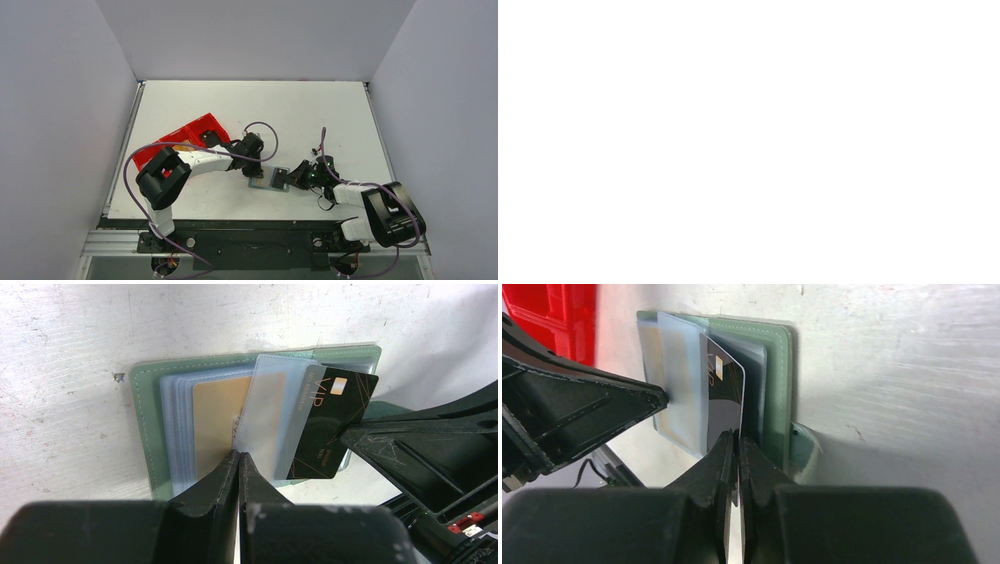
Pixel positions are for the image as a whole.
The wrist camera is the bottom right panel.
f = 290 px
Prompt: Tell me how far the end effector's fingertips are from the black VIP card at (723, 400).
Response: Measured at the fingertips, my distance to the black VIP card at (723, 400) is 22 millimetres.

